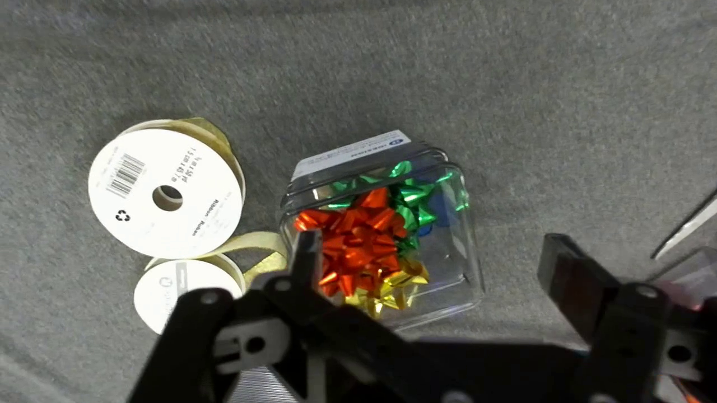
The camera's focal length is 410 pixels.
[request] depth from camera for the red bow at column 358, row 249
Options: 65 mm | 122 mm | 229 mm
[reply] 229 mm
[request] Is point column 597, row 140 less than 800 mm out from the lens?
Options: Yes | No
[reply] Yes
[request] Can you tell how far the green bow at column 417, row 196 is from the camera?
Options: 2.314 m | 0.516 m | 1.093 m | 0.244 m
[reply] 0.244 m
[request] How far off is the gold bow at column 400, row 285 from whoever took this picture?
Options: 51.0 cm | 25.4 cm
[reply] 25.4 cm
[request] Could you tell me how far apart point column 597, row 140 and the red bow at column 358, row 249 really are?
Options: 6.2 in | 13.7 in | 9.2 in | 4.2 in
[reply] 9.2 in
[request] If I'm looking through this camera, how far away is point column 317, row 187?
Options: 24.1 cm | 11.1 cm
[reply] 24.1 cm
